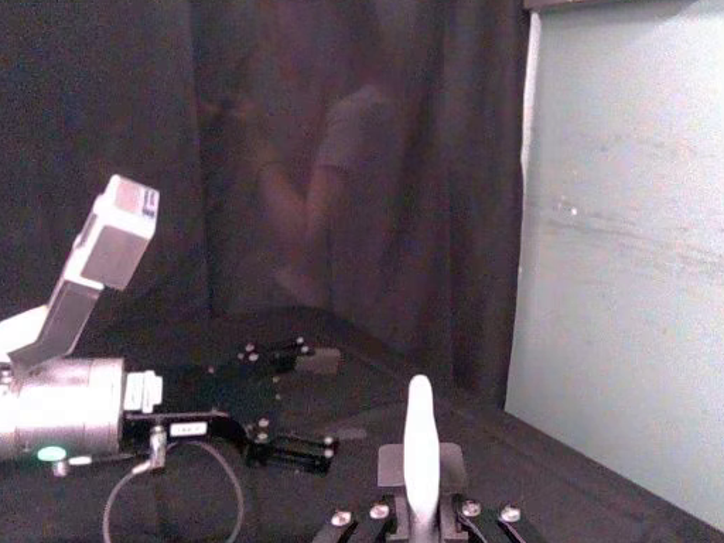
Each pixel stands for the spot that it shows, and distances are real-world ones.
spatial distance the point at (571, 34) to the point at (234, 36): 487 mm.
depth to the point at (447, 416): 592 mm.
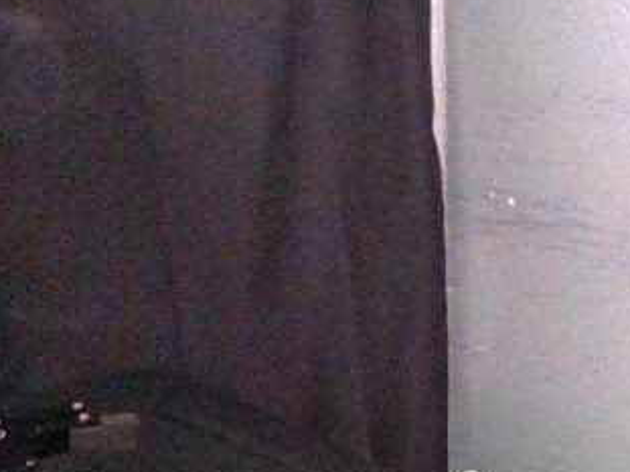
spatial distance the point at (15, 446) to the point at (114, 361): 491 mm.
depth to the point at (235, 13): 858 mm.
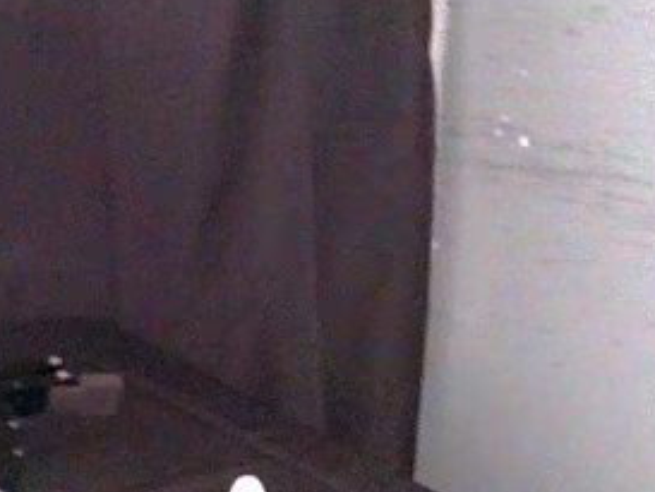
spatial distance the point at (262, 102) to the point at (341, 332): 243 mm.
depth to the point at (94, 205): 858 mm.
